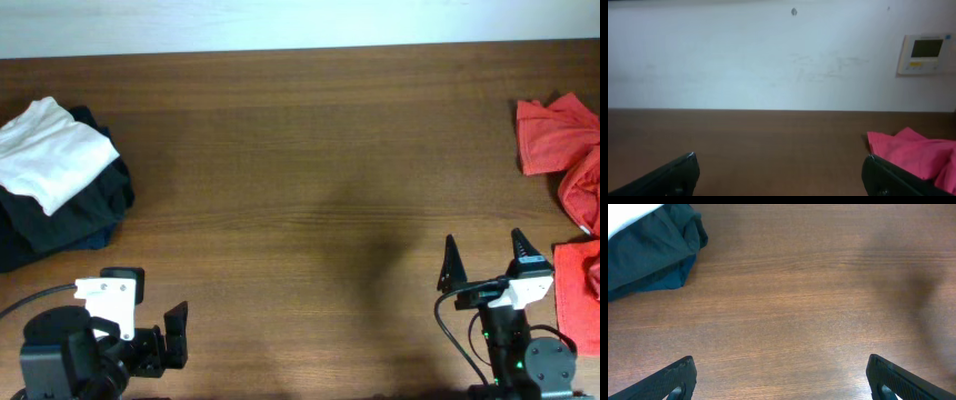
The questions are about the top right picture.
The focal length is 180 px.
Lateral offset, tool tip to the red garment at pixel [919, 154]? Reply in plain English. 28.2 cm to the right, approximately.
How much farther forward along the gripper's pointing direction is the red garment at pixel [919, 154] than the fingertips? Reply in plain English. 20.7 cm from the fingertips.
